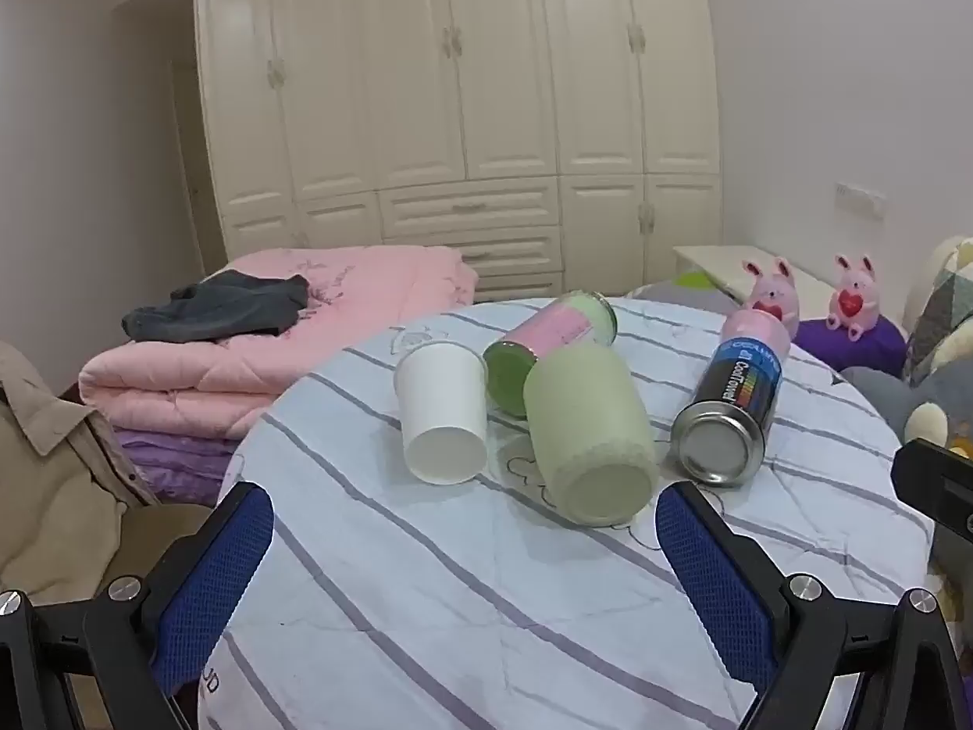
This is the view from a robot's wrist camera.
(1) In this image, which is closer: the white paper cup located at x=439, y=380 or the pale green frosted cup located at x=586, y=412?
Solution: The pale green frosted cup
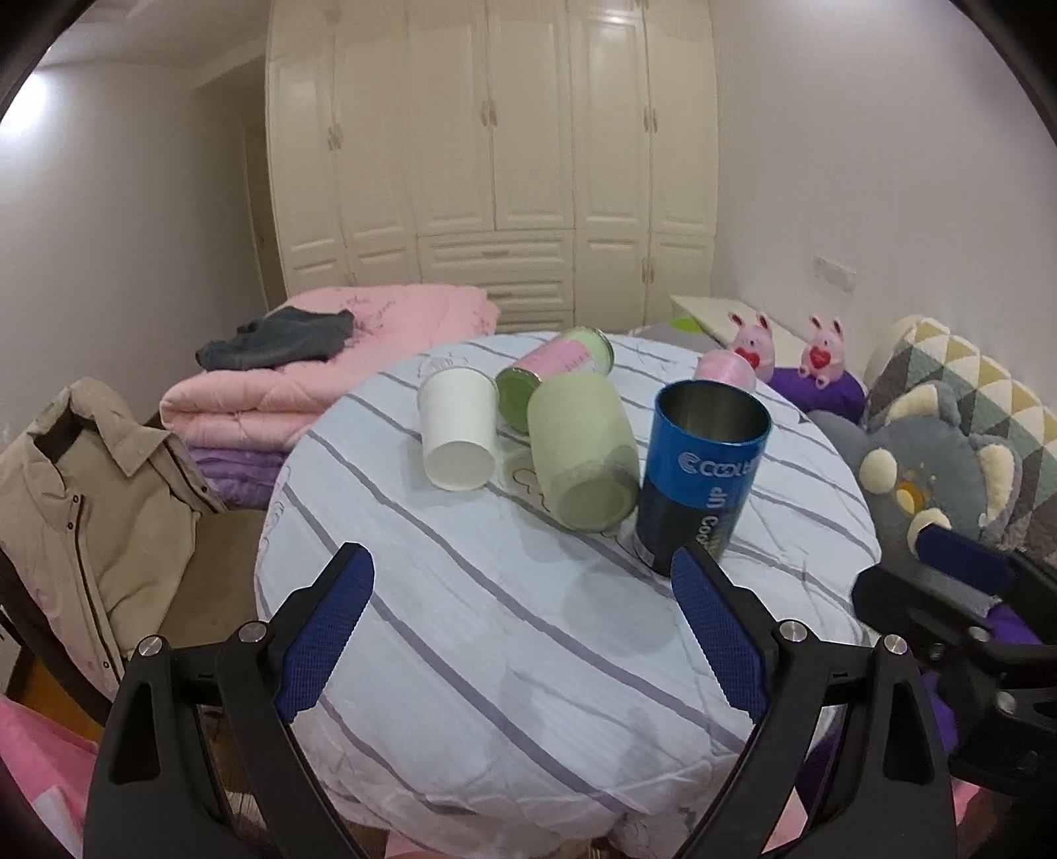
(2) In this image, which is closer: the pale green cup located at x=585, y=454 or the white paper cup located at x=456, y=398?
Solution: The pale green cup
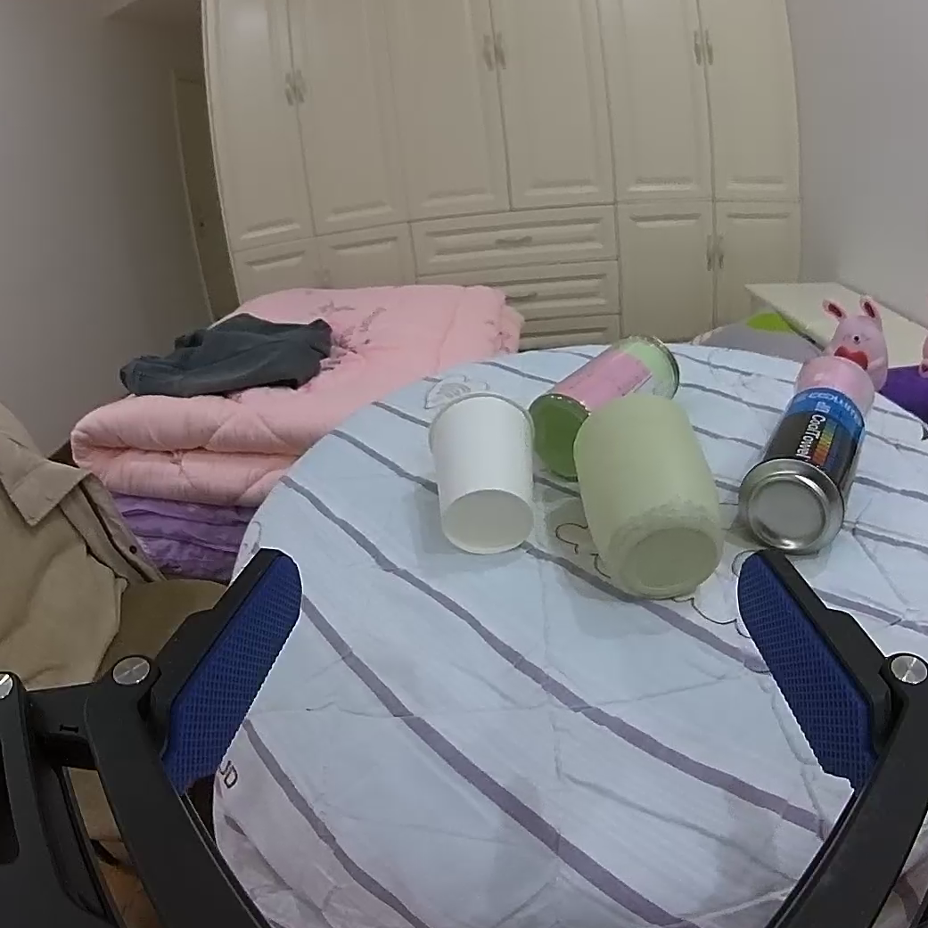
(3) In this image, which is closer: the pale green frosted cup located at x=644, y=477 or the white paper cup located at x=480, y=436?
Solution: The pale green frosted cup
